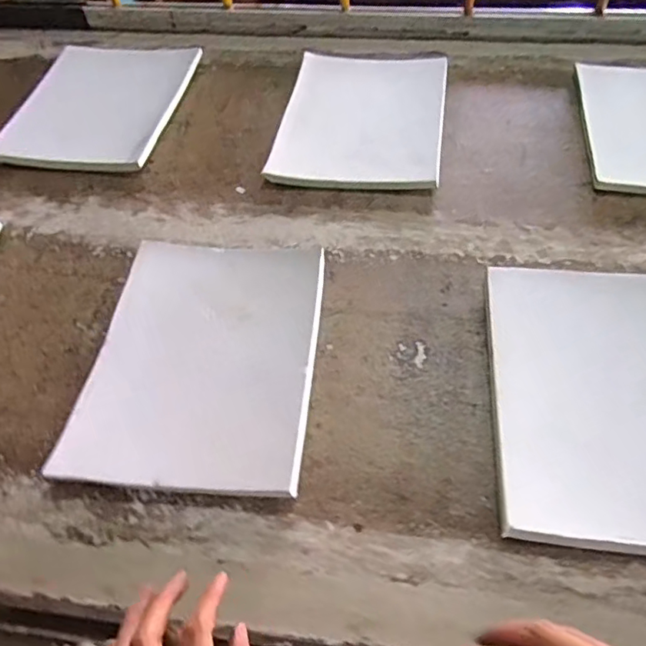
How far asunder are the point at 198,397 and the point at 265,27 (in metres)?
0.68

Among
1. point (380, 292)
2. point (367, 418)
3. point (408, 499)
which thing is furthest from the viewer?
point (380, 292)

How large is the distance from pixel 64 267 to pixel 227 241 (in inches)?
7.17

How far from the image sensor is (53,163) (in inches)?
29.08

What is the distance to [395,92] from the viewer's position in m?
0.75

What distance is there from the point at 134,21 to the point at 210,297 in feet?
2.05

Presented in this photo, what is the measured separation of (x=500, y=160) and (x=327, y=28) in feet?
1.29

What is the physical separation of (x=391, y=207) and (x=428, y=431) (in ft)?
0.95

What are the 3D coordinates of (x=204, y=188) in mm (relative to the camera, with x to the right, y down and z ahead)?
(-148, -169, 698)

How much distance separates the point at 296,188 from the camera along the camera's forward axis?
2.269 feet

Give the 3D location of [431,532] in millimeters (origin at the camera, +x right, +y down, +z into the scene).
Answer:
(85, 165, 441)

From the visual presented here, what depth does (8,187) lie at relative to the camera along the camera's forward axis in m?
0.72

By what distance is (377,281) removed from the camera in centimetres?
59.4

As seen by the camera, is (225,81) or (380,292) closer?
(380,292)

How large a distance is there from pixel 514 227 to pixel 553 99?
26.2cm

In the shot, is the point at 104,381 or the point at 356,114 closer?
the point at 104,381

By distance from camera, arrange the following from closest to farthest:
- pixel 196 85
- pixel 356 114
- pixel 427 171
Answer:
pixel 427 171 < pixel 356 114 < pixel 196 85

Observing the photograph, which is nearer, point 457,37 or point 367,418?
point 367,418

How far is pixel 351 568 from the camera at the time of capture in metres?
0.43

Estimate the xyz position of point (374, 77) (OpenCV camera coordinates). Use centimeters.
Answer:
(7.1, -34.2, 77.7)

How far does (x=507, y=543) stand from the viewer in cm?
43.2

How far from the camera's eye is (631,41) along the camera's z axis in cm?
83.5

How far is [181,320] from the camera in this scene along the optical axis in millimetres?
551
